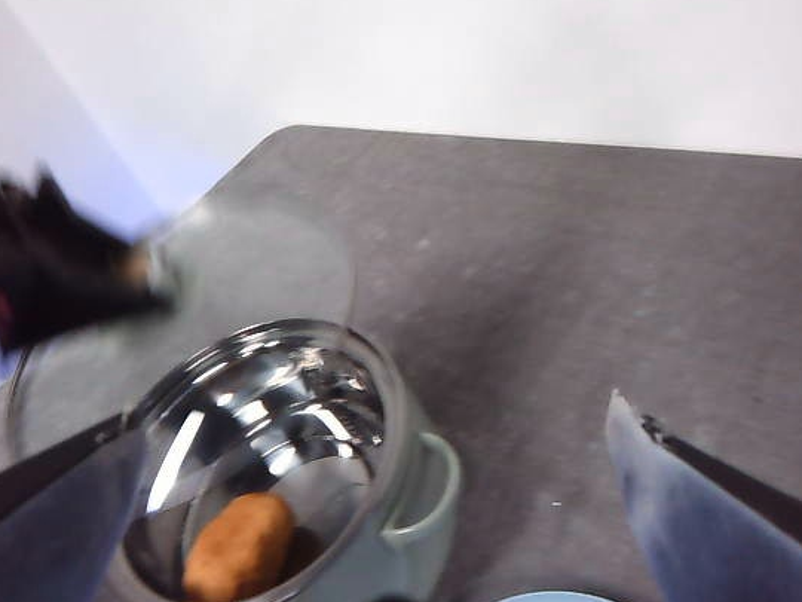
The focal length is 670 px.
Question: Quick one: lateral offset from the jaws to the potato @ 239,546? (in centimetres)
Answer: left: 9.4 centimetres

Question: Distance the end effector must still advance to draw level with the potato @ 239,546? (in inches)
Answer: 9.5 inches

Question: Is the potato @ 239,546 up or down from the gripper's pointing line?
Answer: down

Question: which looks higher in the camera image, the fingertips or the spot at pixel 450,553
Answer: the fingertips

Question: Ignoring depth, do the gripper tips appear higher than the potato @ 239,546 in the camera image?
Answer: yes

